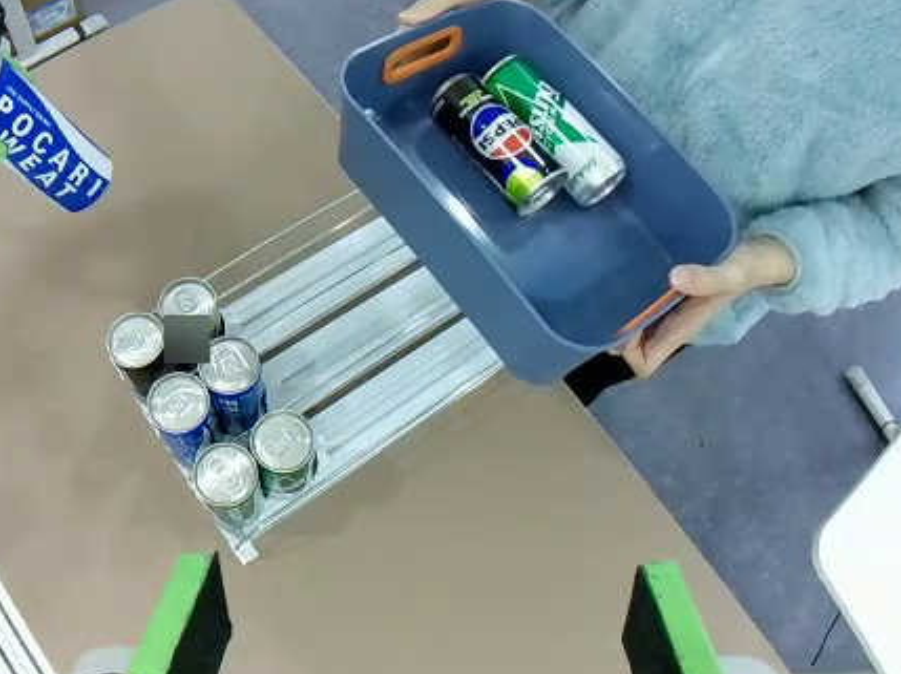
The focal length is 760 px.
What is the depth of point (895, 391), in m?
1.977
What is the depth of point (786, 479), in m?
1.824
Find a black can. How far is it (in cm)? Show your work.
Position in the image: (488, 131)
Edge pixels: (475, 161), (520, 120)
Size in the image = √((520 - 475)² + (161 - 120)²) = 61 px
Actual size ≈ 4.9 cm
Distance = focal length × actual size / size in the image = 760 × 4.9 / 61 = 61.0 cm
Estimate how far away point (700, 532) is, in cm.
174.7
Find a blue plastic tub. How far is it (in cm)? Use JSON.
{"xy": [557, 284], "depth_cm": 59.2}
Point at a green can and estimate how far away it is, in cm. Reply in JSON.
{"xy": [595, 169], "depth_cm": 56.7}
